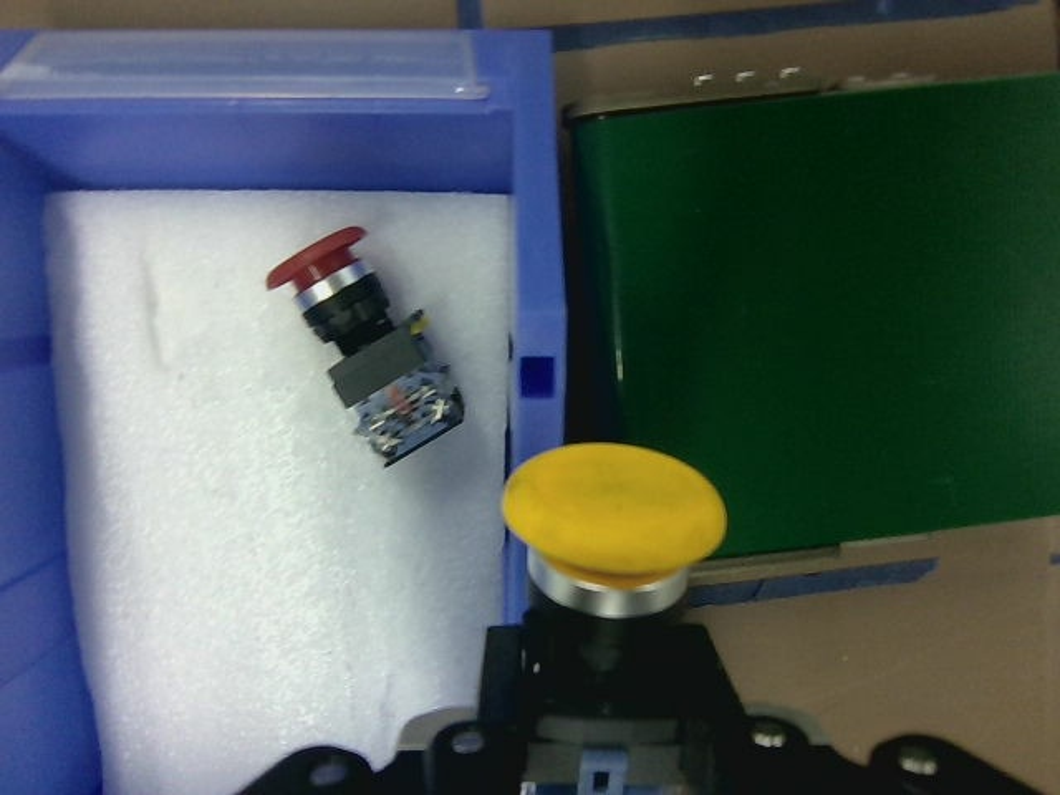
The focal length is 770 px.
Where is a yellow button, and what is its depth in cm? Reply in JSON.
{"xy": [613, 512], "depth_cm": 12.5}
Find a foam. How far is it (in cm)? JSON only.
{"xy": [285, 595], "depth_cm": 29.4}
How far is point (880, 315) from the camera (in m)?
0.257
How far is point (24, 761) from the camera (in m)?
0.271
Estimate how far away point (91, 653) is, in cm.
29.5
